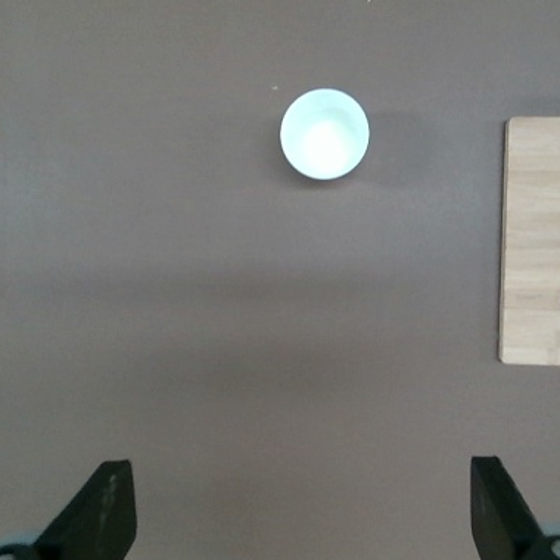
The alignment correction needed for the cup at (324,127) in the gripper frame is 0.1 centimetres to the right and 13.7 centimetres up.
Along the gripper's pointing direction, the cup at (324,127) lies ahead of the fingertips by 37.5 centimetres.
